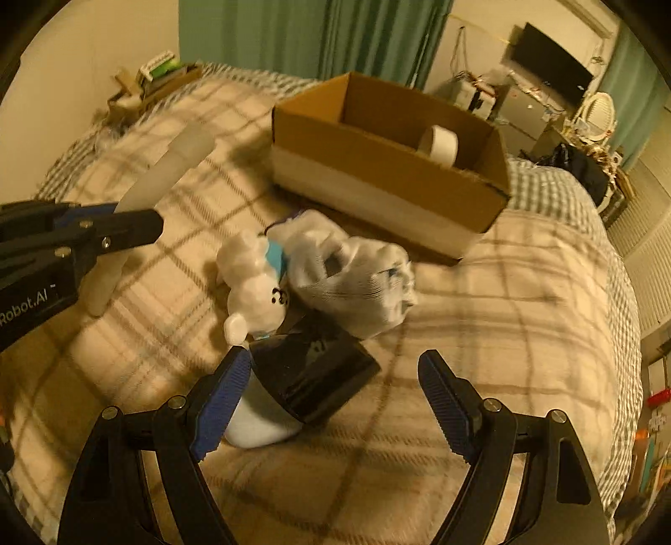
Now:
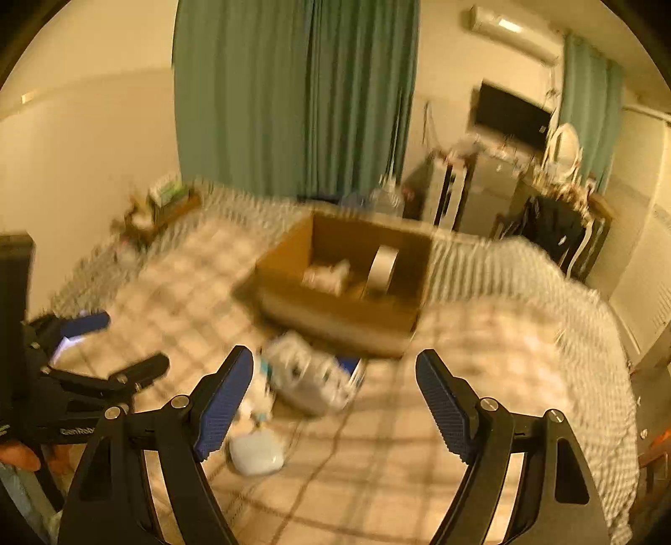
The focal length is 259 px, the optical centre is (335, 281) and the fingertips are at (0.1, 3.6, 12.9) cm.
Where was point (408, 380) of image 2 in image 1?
[474, 295]
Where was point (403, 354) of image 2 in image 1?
[461, 260]
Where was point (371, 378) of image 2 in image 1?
[426, 288]
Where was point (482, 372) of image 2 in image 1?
[555, 299]
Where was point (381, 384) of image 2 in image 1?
[442, 297]
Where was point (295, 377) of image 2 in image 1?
[331, 269]
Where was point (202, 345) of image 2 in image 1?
[182, 223]
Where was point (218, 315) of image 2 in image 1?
[210, 182]
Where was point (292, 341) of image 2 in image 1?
[317, 221]
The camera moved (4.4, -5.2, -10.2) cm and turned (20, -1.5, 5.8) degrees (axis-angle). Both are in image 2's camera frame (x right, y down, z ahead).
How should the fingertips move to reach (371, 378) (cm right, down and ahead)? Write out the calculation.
In image 1: (426, 288)
Lens distortion: small
Corrected for the turn = (426, 288) rotated by (-20, 1.5, -5.8) degrees = (445, 373)
Shift in x = 445 - 371 = 74 px
Pixels from centre = 445 - 335 = 110 px
Depth = (focal length * move right - pixels from centre * move ahead) / shift = (259 * 4.4 - 110 * (-10.2)) / 74 = (1139.6 - (-1122)) / 74 = 2261.6 / 74 = 30.6 cm
Right of the camera: about 4.5 cm
Down from the camera: about 12.1 cm
From the fingertips = (right, down, depth) - fingertips = (4.5, 12.1, 30.6) - (0.1, 3.6, 12.9) = (4.4, 8.5, 17.7) cm
Is that point where the fingertips would close? no
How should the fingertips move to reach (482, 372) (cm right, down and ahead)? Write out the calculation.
In image 1: (555, 299)
Lens distortion: too large to triangulate
Depth: about 25.7 cm
Right of the camera: about 17.4 cm
Down from the camera: about 10.8 cm
From the fingertips = (right, down, depth) - fingertips = (17.4, 10.8, 25.7) - (0.1, 3.6, 12.9) = (17.3, 7.2, 12.8) cm
Is that point where the fingertips would close? no
